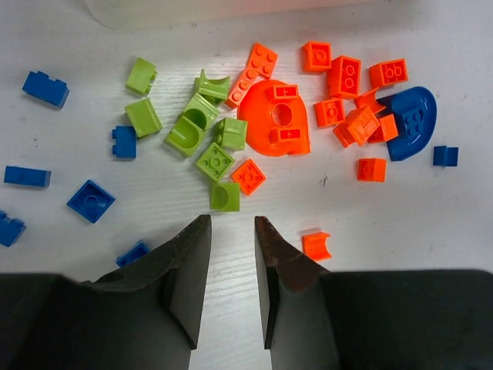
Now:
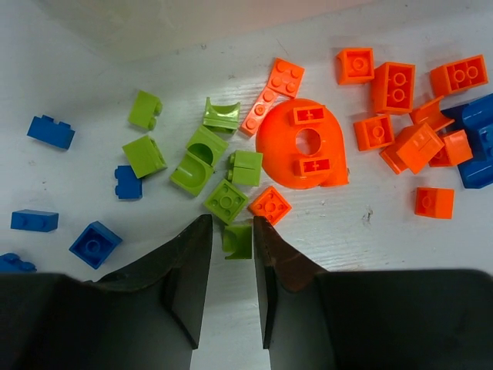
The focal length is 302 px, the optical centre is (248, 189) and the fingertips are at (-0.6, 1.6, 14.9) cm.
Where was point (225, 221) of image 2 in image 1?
[214, 179]
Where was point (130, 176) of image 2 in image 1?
[128, 137]
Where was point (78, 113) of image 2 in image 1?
[72, 74]
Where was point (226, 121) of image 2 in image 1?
[217, 91]
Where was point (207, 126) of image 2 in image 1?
[202, 95]
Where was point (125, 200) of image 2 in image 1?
[120, 160]
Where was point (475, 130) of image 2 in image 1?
[400, 115]
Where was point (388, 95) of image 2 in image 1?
[342, 82]
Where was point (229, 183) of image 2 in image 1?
[219, 146]
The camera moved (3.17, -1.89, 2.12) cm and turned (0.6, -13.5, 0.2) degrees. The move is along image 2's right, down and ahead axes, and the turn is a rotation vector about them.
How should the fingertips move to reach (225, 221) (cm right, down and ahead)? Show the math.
Same point in image 1: (214, 179)
Lens distortion: small
With the camera's turn undone = (214, 179) rotated by (-0.6, 13.5, -0.2) degrees = (285, 182)
Disparity in x = 285 − 225 = 60 px
Pixels from centre = 285 − 248 = 37 px
Depth = (focal length × move right − pixels from centre × move ahead) ÷ disparity = (302 × 3.17 − 37 × 2.12) ÷ 60 = (957.34 − 78.44) ÷ 60 = 878.9 ÷ 60 = 14.6 cm
Right of the camera = (x − centre x) × depth ÷ focal length = (225 − 248) × 14.6 ÷ 302 = -1.1 cm
Down from the camera = (y − centre y) × depth ÷ focal length = (221 − 189) × 14.6 ÷ 302 = 1.5 cm
Offset = (right, down, depth) − fingertips = (-1.1, 1.5, 14.6) − (-0.6, 1.6, 14.9) = (-0.5, -0.1, -0.3) cm
Between the fingers? yes
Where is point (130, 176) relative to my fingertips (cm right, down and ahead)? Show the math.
Same point in image 1: (128, 137)
Lens distortion: small
With the camera's turn undone = (128, 137) rotated by (-0.6, 13.5, -0.2) degrees = (205, 144)
Disparity in x = 205 − 130 = 75 px
Pixels from centre = 205 − 248 = -43 px
Depth = (focal length × move right − pixels from centre × move ahead) ÷ disparity = (302 × 3.17 − (-43) × 2.12) ÷ 75 = (957.34 − (-91.16)) ÷ 75 = 1048.5 ÷ 75 = 14.0 cm
Right of the camera = (x − centre x) × depth ÷ focal length = (130 − 248) × 14.0 ÷ 302 = -5.5 cm
Down from the camera = (y − centre y) × depth ÷ focal length = (176 − 189) × 14.0 ÷ 302 = -0.6 cm
Offset = (right, down, depth) − fingertips = (-5.5, -0.6, 14.0) − (-0.6, 1.6, 14.9) = (-4.9, -2.2, -0.9) cm
Between the fingers? no
